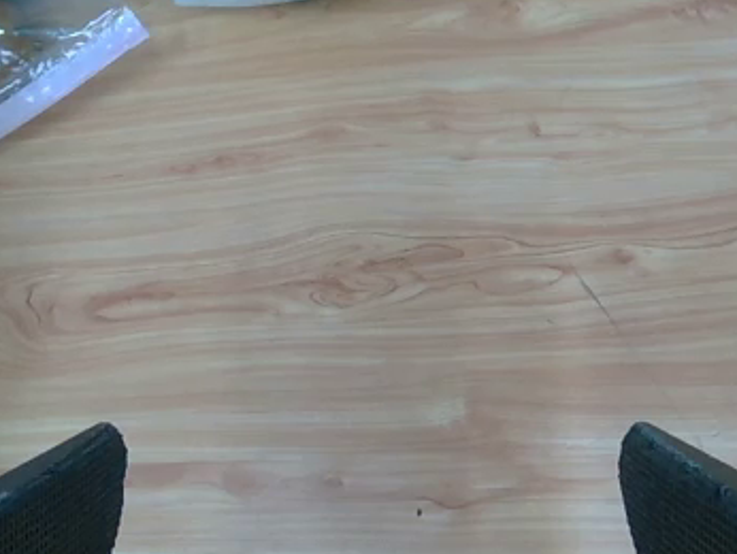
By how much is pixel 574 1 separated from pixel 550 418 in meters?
0.230

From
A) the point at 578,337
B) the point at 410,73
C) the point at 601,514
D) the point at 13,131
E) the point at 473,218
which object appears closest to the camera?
the point at 601,514

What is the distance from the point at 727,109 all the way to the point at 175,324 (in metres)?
0.309

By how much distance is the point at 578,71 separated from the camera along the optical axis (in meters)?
0.447

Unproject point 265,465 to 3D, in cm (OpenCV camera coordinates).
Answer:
(-5.3, 9.6, 41.5)

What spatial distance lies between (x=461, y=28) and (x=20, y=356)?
0.307 metres

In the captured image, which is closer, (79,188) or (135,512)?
(135,512)

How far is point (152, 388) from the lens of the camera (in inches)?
17.34

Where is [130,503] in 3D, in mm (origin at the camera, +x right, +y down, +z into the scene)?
(-124, 118, 423)

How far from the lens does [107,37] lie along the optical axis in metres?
0.471

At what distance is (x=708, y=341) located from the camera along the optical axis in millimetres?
391

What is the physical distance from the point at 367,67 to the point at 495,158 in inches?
3.66

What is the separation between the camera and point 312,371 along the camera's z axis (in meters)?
0.426

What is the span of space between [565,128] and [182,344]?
0.233 m

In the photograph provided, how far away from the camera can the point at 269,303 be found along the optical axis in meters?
0.442

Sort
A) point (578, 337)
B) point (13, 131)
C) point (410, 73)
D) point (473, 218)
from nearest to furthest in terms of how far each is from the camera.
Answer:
point (578, 337)
point (473, 218)
point (410, 73)
point (13, 131)

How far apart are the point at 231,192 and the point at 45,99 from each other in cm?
12.1

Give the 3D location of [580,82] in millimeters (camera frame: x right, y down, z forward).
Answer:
(113, -103, 445)

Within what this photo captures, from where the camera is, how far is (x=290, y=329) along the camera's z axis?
0.435 m

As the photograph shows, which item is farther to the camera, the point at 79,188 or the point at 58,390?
the point at 79,188

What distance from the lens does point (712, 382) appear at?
0.385 meters

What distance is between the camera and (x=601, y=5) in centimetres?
45.7

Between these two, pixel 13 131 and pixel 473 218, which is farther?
pixel 13 131
